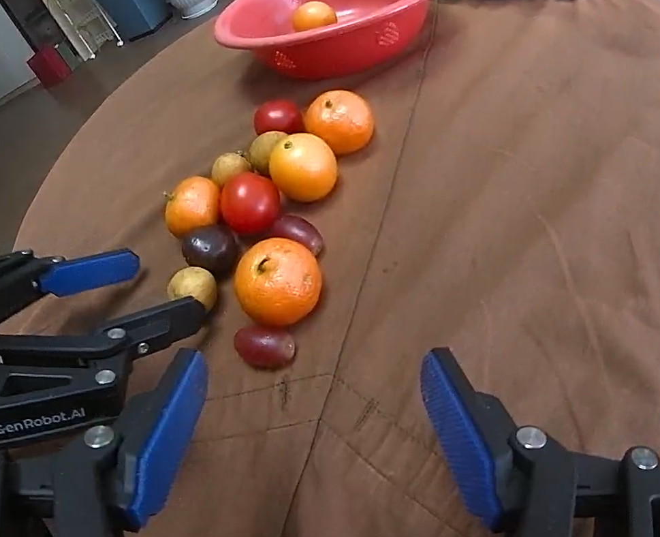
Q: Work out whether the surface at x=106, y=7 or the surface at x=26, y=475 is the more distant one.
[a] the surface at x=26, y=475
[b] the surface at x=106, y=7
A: [b] the surface at x=106, y=7
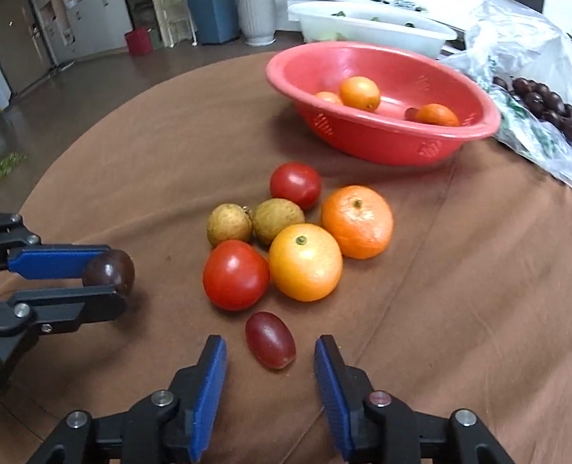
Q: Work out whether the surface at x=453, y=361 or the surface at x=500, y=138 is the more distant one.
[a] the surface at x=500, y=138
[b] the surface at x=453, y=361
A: [a] the surface at x=500, y=138
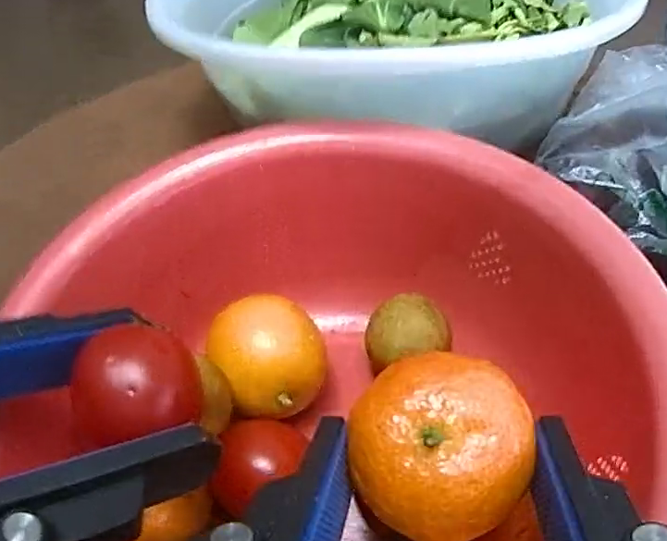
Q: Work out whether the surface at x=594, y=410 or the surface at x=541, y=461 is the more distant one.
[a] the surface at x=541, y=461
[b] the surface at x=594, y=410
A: [b] the surface at x=594, y=410
